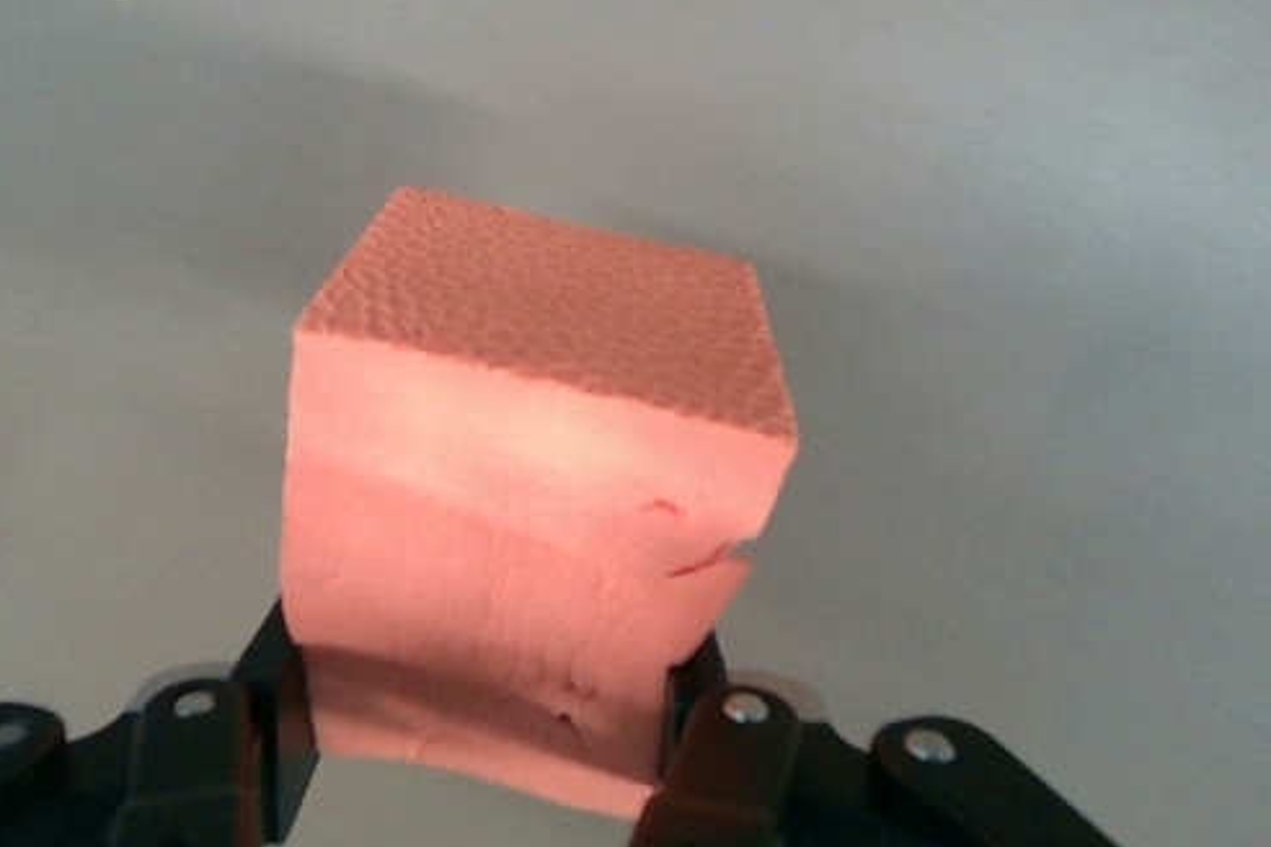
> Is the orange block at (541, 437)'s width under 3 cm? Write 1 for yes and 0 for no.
0
